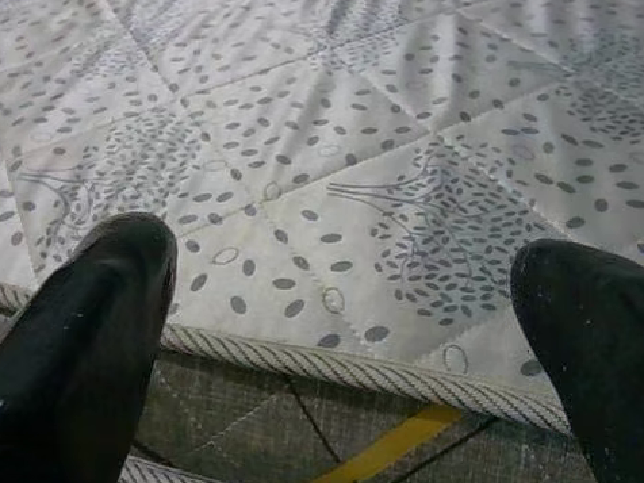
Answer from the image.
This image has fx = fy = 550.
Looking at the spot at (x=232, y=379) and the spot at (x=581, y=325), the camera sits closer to the spot at (x=581, y=325).
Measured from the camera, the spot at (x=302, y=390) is 0.20 m away.
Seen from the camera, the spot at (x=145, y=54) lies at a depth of 0.35 m.
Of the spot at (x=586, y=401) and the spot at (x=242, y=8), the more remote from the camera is the spot at (x=242, y=8).
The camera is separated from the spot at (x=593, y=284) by 0.08 m.
